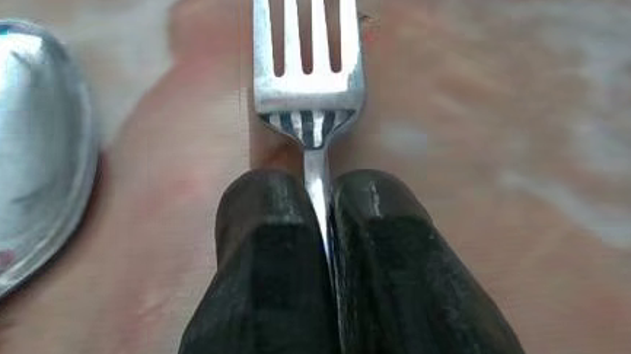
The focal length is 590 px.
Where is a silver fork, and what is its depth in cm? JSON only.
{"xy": [314, 105], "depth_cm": 13.1}
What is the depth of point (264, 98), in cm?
13.3
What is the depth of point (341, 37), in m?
0.142
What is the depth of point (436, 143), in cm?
13.4
